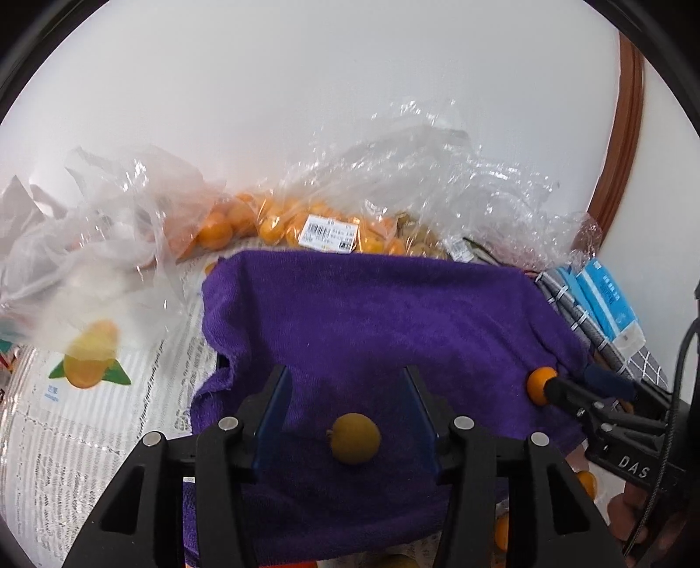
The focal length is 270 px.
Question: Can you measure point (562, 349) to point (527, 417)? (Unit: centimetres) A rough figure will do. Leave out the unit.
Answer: 10

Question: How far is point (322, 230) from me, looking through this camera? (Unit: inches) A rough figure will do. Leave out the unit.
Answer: 11

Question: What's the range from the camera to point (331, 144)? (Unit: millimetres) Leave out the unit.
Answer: 300

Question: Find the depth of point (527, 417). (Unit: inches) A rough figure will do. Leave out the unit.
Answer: 7

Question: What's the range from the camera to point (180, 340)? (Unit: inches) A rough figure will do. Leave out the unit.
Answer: 7

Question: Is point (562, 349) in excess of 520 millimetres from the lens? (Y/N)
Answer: N.

